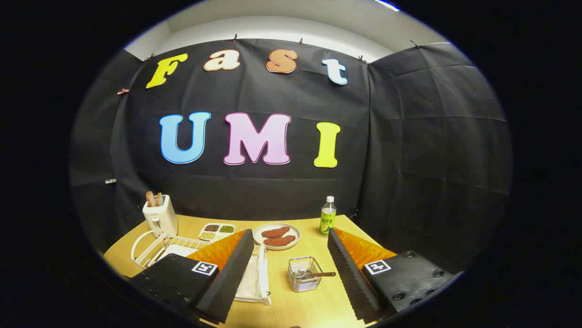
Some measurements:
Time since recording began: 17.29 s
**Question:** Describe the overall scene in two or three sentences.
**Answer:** A fisheye view shows a light wooden table in front of black curtains, with a gripper's two jaws reaching in from the bottom. On the table are a plate with reddish-brown items, a bottle with a green label, a small wire-framed container and a white holder with brown items in it. Large colorful letters on the curtain spell "Fast UMI".

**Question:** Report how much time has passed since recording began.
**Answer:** 17.29 seconds

**Question:** Camera-to-point at <297, 70> range? Give it in centimeters. Leave out the unit.
**Answer:** 77.3

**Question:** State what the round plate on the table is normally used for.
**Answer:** It is normally used for holding or serving food.

